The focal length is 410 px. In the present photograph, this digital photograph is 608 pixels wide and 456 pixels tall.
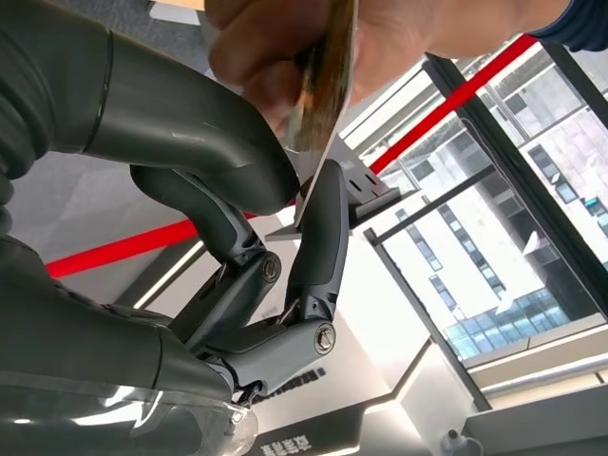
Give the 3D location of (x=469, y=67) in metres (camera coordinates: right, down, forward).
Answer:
(1.667, -1.614, 4.177)

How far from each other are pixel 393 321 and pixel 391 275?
73.1 cm

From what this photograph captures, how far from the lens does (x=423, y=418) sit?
3.647 metres

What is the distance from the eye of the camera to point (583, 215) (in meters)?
3.849

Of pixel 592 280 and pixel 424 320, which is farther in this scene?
pixel 424 320

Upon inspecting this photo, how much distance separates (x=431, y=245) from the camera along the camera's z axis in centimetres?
471.1

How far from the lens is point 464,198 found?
4.400 m

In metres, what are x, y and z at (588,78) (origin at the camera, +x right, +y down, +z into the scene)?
(2.352, -1.239, 3.444)

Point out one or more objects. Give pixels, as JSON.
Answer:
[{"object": "gold patterned ID card", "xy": [329, 67]}]

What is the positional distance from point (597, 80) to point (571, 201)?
1.072 m

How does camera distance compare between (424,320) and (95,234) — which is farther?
(424,320)

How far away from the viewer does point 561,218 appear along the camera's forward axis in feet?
12.013

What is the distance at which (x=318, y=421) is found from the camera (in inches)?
158.11

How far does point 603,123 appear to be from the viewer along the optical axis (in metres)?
3.477

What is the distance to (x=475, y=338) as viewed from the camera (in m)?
4.790

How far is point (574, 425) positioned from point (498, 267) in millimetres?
1582

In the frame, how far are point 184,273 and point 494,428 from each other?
137.09 inches

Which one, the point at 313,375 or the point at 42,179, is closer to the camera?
the point at 42,179
